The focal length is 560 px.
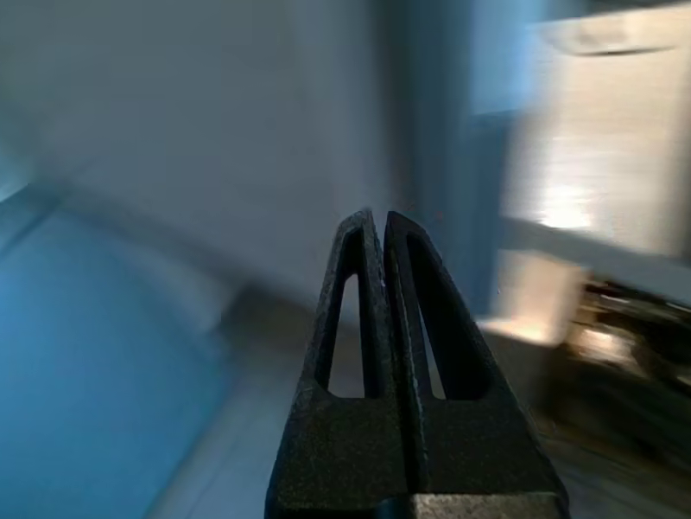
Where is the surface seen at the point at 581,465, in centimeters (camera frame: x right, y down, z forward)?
(46.1, 40.2, 110.7)

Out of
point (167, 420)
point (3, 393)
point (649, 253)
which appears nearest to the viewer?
point (649, 253)

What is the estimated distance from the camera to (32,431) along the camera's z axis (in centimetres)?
78.8

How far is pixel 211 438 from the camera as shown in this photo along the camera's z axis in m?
1.228

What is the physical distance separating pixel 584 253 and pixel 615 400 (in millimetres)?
842

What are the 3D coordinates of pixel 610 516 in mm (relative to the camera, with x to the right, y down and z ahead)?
(491, 476, 1052)

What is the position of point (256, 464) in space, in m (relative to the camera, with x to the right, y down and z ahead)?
(-0.190, 0.432, 1.187)

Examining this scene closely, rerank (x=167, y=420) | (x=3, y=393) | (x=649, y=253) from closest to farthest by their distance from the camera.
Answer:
(x=649, y=253), (x=3, y=393), (x=167, y=420)

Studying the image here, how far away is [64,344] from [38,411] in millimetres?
101

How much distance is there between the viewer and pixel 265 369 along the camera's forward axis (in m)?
1.307

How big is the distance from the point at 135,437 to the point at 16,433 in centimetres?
26.1

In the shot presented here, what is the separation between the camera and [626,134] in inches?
17.87

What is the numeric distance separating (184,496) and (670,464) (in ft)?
3.137

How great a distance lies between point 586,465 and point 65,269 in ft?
3.284

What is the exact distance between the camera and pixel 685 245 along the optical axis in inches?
15.24

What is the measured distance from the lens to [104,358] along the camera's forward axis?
876 millimetres

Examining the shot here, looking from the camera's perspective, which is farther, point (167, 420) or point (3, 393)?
point (167, 420)

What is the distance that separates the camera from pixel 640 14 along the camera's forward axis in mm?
521

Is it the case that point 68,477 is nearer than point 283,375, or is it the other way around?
point 68,477

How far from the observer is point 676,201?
409 millimetres

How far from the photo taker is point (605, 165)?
0.442 m

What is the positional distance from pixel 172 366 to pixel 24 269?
15.66 inches

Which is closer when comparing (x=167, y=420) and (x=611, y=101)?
(x=611, y=101)
